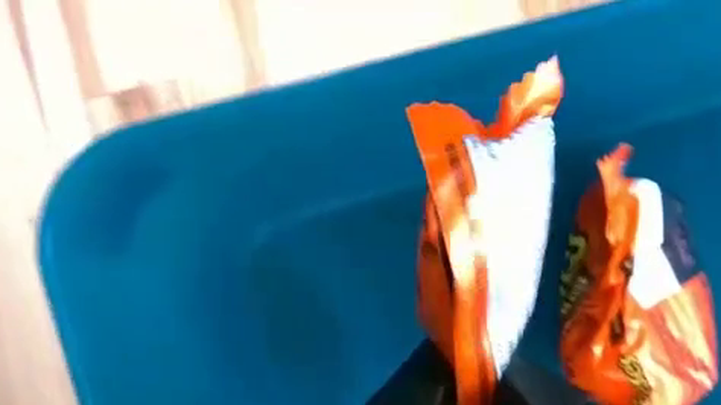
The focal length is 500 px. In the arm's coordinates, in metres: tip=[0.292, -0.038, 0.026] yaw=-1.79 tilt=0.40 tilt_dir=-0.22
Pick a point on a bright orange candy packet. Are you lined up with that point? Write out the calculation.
Bright orange candy packet: pixel (482, 229)
Spot straight below the gripper: (460, 342)
Offset right in the picture ~ -0.002 m
Offset up in the picture ~ 0.025 m
Picture right, in the arm's axes = (cos(yaw), sin(yaw)) = (cos(-1.79), sin(-1.79)) = (-0.217, -0.976)
Picture up, in the arm's axes = (-sin(yaw), cos(yaw)) = (0.976, -0.217)
Move = offset right * picture right + offset up * picture up = -0.002 * (-0.217, -0.976) + 0.025 * (0.976, -0.217) = (0.025, -0.003) m
New position = tip + move = (0.292, -0.038) + (0.025, -0.003) = (0.317, -0.041) m
Length of the move = sqrt(0.025**2 + (-0.003)**2) = 0.025 m
Lined up (within 0.02 m)? 0.025 >= 0.02, so no
